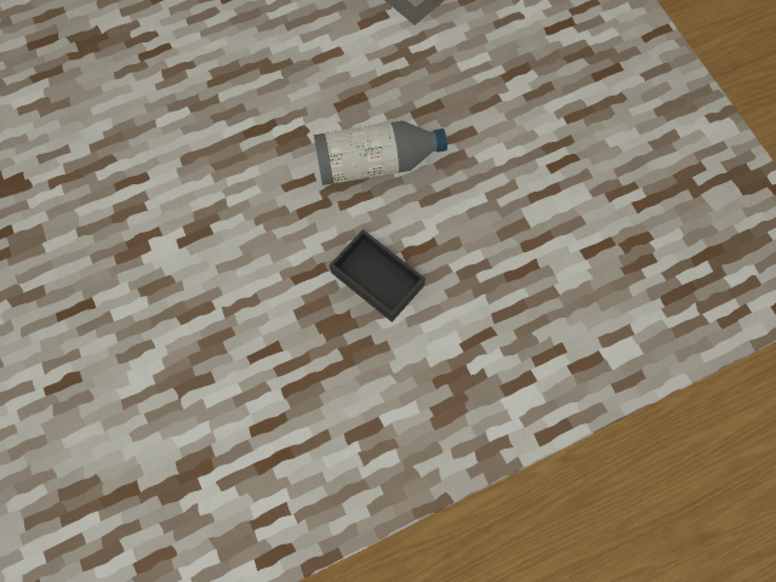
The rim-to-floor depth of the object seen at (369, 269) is 1.0 inches.
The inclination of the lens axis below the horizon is 71 degrees.
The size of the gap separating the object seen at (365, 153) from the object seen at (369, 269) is 2.9 inches.
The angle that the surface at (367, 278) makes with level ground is 0 degrees.
